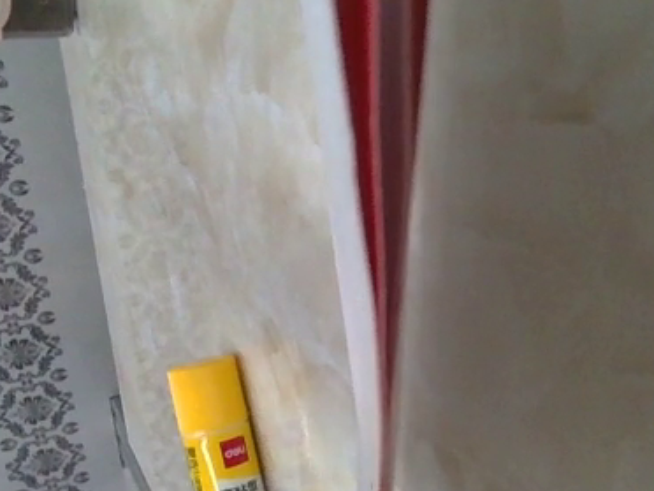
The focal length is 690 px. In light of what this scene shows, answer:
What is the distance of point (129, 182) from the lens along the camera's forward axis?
380 mm

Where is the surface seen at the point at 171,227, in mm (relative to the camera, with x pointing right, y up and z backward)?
(-68, 7, -314)

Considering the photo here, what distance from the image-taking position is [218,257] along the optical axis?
10.14 inches

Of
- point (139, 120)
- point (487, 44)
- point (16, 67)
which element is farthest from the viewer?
point (16, 67)

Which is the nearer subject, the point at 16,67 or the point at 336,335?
the point at 336,335

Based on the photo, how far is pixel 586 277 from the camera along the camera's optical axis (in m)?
0.10

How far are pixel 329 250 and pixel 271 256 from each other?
0.04 m

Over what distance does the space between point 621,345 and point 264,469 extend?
7.37 inches

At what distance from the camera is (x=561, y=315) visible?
0.10 metres

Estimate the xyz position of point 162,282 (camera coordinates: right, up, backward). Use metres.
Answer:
(-0.082, -0.019, -0.351)

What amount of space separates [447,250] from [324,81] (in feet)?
0.17

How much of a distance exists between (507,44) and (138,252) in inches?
12.80

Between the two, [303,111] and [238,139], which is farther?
[238,139]

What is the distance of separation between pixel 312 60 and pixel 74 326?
0.55 metres

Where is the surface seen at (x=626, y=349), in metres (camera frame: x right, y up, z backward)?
(0.041, -0.014, -0.091)

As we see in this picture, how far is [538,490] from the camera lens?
0.366 ft

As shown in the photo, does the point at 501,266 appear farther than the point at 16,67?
No

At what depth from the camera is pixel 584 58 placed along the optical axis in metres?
0.09

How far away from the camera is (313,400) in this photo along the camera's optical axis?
197 mm

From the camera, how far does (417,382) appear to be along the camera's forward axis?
14.2 cm

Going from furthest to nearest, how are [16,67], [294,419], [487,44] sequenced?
1. [16,67]
2. [294,419]
3. [487,44]

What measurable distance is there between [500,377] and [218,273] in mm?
161

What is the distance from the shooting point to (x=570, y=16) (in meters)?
0.09
